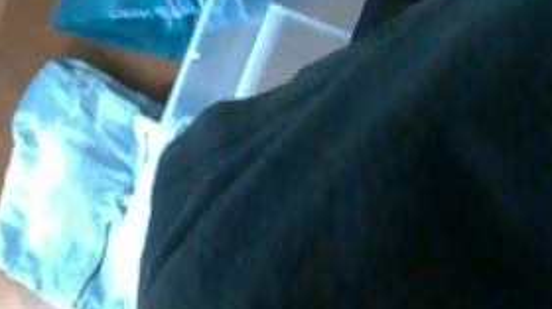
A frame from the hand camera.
Please compare pixel [448, 207] and pixel [103, 32] and say which is nearer to the camera.
[A] pixel [103, 32]
[B] pixel [448, 207]
-> [B] pixel [448, 207]
What is the distance between the camera and pixel [422, 95]?
[A] 3.4 inches
[B] 2.1 inches
[C] 1.3 inches
[D] 0.8 inches
-> [A] 3.4 inches
Looking at this photo, what's the depth of pixel [194, 231]?
[A] 1.8 inches
[B] 3.5 inches
[C] 0.9 inches
-> [B] 3.5 inches
Could you work out the distance between pixel [458, 99] and pixel [414, 292]?
-> 1.0 inches
In this picture, how far from the camera is pixel [296, 300]?
[A] 5.1 inches
[B] 8.6 inches
[C] 1.7 inches
[D] 3.0 inches
-> [D] 3.0 inches
Depth estimate for pixel [458, 99], please.
[A] 1.5 inches
[B] 2.2 inches
[C] 3.3 inches
[D] 1.0 inches
-> [C] 3.3 inches
7 inches: is pixel [414, 292] farther than that from the camera?
[A] Yes
[B] No
-> [B] No
